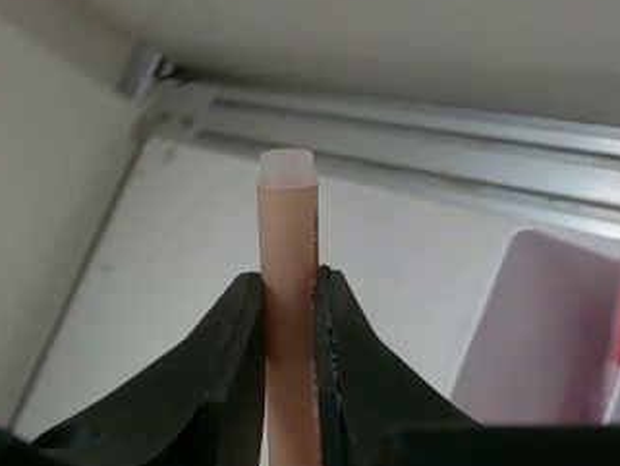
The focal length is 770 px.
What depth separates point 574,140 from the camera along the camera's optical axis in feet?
1.46

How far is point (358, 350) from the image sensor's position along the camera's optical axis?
0.335 feet

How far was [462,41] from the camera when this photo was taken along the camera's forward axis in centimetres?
42.1

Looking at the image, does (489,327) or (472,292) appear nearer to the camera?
(489,327)

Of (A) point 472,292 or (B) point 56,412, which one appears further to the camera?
(B) point 56,412

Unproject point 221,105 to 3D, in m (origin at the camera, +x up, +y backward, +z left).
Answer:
(0.105, -0.623, 0.073)

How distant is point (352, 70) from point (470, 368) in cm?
29.1

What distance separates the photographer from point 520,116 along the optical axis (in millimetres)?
473

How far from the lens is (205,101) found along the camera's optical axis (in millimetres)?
630

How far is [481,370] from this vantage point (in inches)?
10.94

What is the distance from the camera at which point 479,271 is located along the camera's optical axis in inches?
16.85

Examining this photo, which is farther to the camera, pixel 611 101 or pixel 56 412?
pixel 56 412

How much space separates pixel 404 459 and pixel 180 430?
47 mm

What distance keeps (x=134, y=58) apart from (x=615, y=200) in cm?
40.3

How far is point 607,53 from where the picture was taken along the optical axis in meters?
0.38

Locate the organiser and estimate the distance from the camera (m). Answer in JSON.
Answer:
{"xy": [549, 302], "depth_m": 0.297}

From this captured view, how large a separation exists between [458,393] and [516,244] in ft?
0.19

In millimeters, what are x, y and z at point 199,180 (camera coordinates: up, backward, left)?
(40, -576, 83)
